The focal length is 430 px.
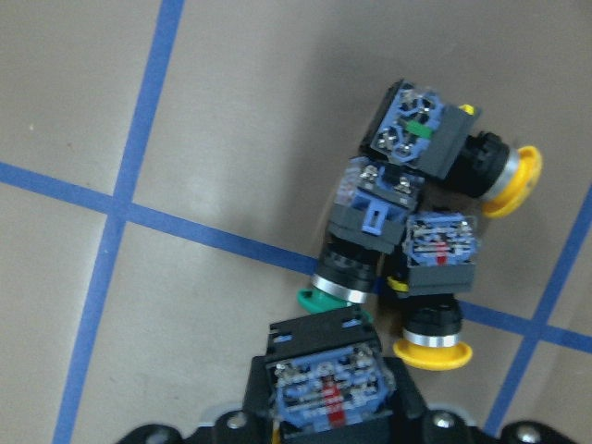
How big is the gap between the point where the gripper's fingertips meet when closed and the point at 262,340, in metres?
0.084

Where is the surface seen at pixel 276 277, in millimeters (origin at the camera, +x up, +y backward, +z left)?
(-30, -231, 13)

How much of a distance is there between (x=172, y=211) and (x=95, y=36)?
0.299 ft

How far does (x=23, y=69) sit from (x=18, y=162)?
4.5 centimetres

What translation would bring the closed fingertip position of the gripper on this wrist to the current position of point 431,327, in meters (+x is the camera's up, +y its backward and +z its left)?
(0.006, -0.050, -0.053)

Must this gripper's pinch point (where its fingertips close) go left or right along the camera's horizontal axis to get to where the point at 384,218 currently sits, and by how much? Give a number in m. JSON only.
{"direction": "right", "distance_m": 0.026}

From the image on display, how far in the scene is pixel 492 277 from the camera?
238 mm

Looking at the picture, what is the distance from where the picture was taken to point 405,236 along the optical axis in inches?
8.05

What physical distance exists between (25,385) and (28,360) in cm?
1.5

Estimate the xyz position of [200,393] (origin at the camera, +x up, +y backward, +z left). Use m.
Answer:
(-0.097, -0.241, 0.056)

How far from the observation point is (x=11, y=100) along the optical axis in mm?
208

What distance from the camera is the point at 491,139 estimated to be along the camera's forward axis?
7.70 inches

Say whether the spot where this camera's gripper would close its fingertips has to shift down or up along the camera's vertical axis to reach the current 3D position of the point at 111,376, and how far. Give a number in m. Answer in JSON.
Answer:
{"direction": "down", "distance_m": 0.028}

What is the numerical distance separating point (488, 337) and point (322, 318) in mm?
137

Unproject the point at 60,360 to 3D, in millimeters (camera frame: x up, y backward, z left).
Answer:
(-76, -233, 131)

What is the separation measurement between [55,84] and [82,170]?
0.043 meters

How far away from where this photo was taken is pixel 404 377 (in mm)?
139

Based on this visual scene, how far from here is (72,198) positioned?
0.714ft

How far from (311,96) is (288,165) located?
0.036 m

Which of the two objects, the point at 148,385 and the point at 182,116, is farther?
the point at 148,385

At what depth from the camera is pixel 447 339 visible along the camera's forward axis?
21.1cm

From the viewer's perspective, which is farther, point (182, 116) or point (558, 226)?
point (558, 226)

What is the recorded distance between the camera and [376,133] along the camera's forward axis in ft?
0.626

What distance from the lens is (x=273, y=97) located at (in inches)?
8.42
